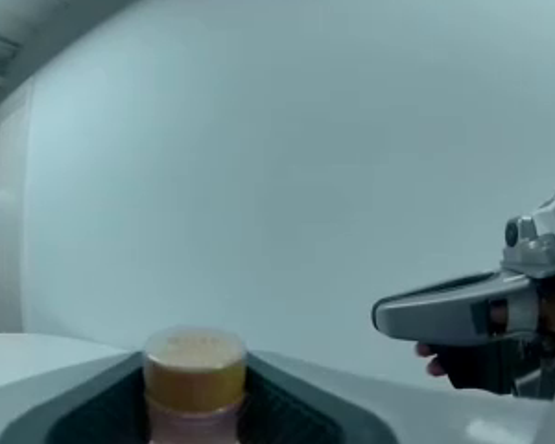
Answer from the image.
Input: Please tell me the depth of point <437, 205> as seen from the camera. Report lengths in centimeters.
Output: 63
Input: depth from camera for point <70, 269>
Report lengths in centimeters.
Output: 85
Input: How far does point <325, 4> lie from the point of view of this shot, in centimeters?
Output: 69
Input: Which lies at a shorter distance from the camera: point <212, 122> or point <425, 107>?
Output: point <425, 107>
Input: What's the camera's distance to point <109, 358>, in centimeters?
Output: 69
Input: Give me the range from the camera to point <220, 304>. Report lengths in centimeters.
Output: 72
